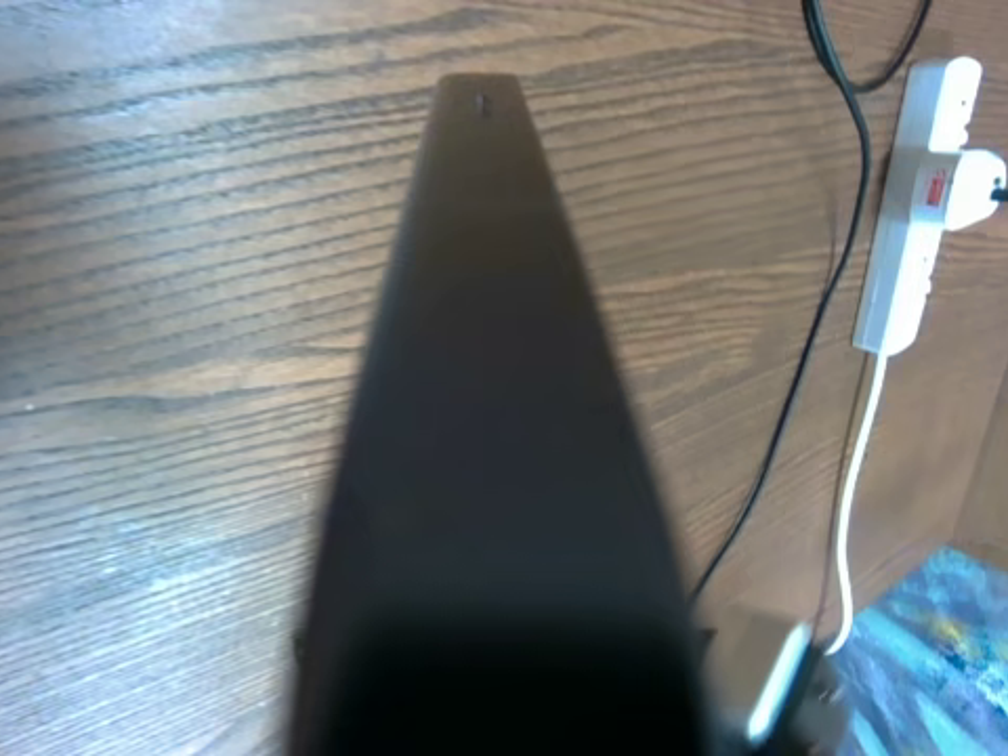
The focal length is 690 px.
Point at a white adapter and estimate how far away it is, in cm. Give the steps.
Pixel: (941, 179)
Edge pixels: (910, 344), (971, 60)
Size in the image = sqrt((971 - 910)^2 + (344 - 60)^2) = 290 px
Actual size ≈ 20.2 cm
Distance = focal length * actual size / size in the image = 690 * 20.2 / 290 = 48.1 cm
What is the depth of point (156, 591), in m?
0.254
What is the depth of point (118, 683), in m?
0.256
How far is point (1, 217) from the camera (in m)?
0.191
